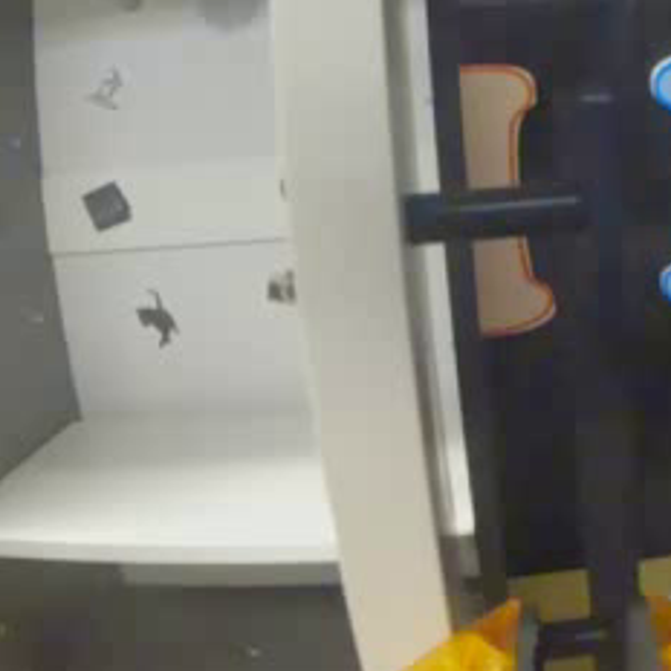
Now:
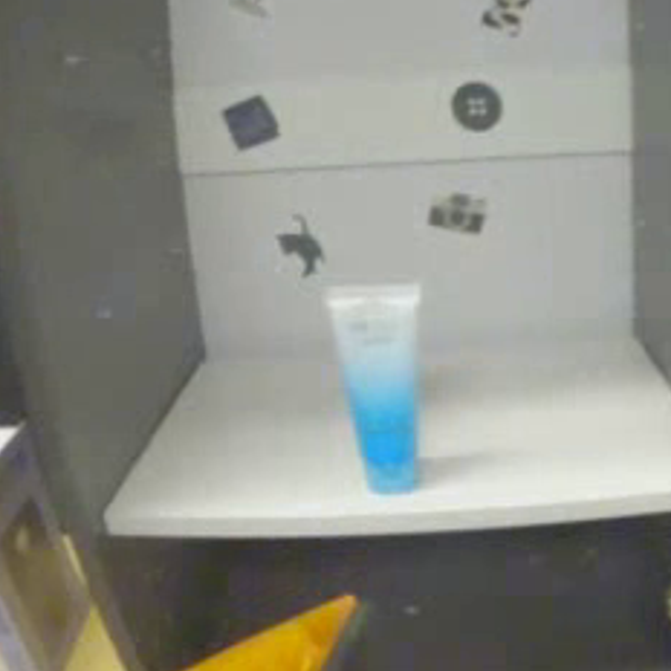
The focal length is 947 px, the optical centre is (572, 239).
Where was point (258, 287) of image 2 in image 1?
[121, 355]
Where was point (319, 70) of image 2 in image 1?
[165, 158]
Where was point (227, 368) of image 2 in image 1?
[93, 425]
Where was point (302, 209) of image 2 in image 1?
[156, 285]
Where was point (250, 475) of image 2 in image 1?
[88, 511]
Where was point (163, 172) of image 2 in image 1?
[31, 251]
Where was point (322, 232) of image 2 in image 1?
[174, 306]
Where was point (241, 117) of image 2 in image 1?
[99, 201]
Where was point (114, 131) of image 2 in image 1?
out of view
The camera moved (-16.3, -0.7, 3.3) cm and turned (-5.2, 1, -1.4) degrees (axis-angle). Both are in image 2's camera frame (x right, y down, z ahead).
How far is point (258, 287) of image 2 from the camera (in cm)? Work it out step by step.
In image 1: (121, 355)
Lens distortion: too large to triangulate
Depth ≈ 72.7 cm
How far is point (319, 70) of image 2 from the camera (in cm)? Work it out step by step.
In image 1: (165, 158)
Lens distortion: too large to triangulate
Depth ≈ 70.3 cm
